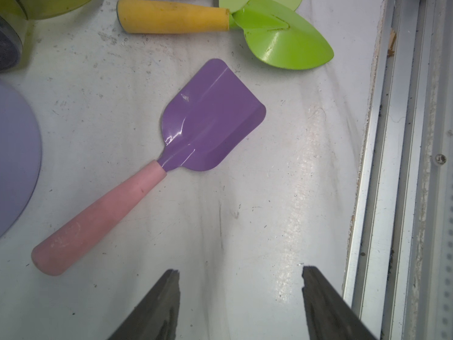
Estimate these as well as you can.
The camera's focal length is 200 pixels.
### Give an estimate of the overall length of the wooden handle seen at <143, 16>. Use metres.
I'd say 0.097 metres.

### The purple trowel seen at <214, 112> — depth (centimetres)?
The purple trowel seen at <214, 112> sits about 18.7 centimetres away.

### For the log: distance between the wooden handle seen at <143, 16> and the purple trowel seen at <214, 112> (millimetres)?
It comes to 98 millimetres.

